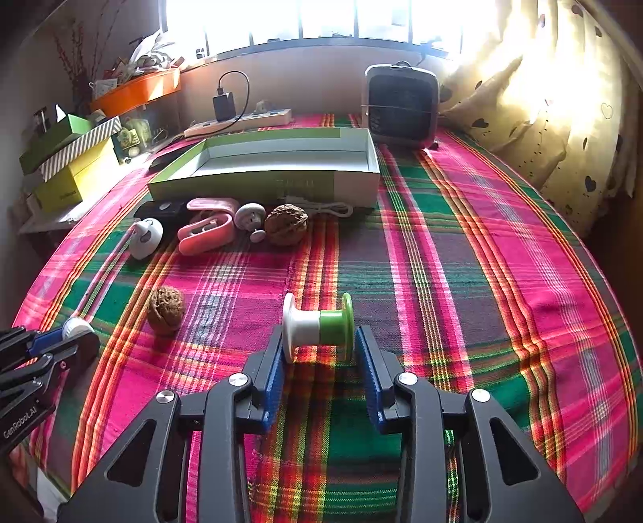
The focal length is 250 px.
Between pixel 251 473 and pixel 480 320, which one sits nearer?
pixel 251 473

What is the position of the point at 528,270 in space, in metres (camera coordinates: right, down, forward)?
(0.178, 0.001, 0.155)

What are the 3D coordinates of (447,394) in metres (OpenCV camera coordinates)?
(0.045, 0.044, 0.071)

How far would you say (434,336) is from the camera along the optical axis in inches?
4.99

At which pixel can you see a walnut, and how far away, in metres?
(286, 230), 0.167 metres

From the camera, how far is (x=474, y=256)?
17.0 centimetres

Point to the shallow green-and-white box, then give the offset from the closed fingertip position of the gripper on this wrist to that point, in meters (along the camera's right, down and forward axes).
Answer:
(265, 177), offset (-0.047, -0.115, 0.069)

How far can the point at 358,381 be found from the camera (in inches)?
4.39

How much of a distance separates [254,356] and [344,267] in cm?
9.2

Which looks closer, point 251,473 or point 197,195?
point 251,473

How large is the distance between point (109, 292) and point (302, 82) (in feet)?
2.07

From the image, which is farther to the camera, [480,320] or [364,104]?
[364,104]

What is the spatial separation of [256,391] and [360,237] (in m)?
0.14

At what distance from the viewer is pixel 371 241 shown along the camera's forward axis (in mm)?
184

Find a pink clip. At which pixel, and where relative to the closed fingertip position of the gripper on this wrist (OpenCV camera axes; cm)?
[207, 231], offset (-8.6, -6.5, 4.3)

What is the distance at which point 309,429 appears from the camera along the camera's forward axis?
0.10 metres

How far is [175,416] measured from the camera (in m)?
0.06

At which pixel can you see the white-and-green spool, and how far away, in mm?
(318, 327), 106 mm

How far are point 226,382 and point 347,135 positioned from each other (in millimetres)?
316

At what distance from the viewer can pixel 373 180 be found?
19.3 cm

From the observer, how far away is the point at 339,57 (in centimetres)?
44.7
